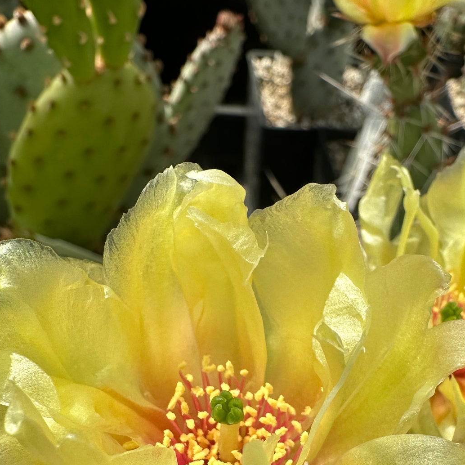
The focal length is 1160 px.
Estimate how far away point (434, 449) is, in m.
0.19
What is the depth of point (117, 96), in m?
0.34
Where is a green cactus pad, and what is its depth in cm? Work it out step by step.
Position in the image: (192, 101)
Edges: (131, 205), (237, 16)
Apparent size = sqrt((237 - 131)^2 + (205 - 16)^2) = 217 px
True size ≈ 8.0 cm
Depth = focal length * true size / apparent size = 1160 * 8.0 / 217 = 42.8 cm
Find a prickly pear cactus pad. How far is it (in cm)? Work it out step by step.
Position in the image: (80, 153)
Edges: (35, 231), (131, 64)
Apparent size = sqrt((131 - 35)^2 + (231 - 64)^2) = 193 px
True size ≈ 5.7 cm
Depth = focal length * true size / apparent size = 1160 * 5.7 / 193 = 34.3 cm
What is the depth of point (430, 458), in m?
0.19
